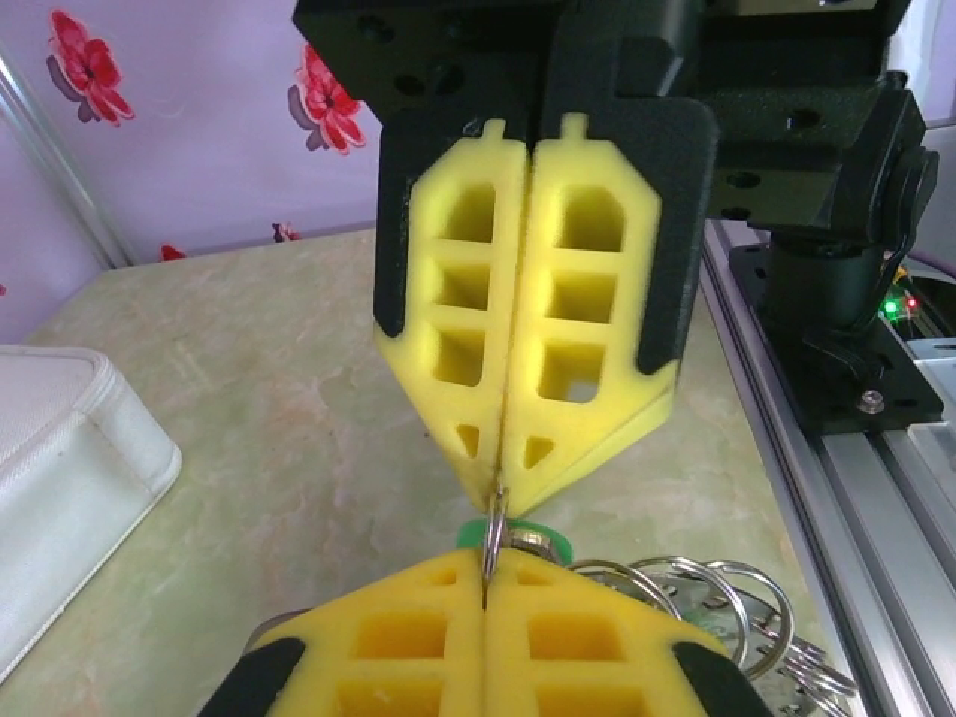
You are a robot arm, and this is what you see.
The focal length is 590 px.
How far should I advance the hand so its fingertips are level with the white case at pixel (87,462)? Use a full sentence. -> Projected onto the approach axis, the distance from the fingertips to the white case at pixel (87,462) comes to 7.6 inches.
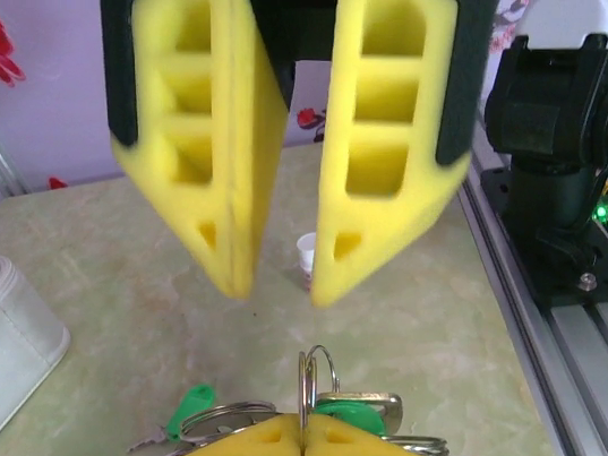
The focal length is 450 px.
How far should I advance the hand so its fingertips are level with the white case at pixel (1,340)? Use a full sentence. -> Projected onto the approach axis, the distance from the fingertips to the white case at pixel (1,340) comes to 7.8 inches.
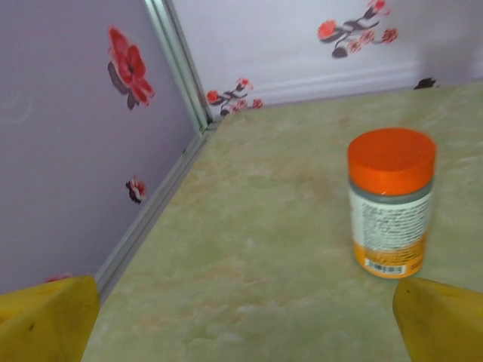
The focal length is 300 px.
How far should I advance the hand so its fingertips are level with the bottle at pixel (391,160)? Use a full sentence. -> Projected onto the approach axis, the distance from the fingertips to the bottle at pixel (391,160) comes to 3.8 inches.
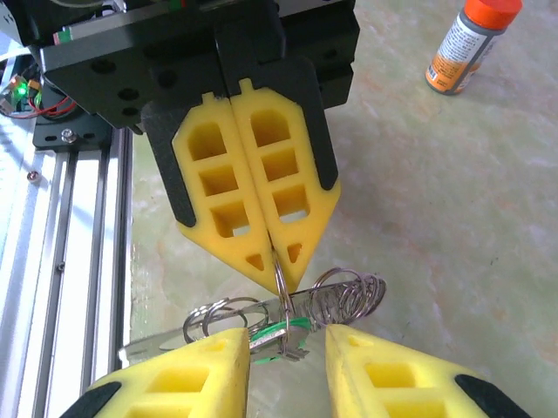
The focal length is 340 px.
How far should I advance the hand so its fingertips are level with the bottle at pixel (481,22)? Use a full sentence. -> Projected onto the approach axis, the distance from the fingertips to the bottle at pixel (481,22) comes to 12.9 inches.
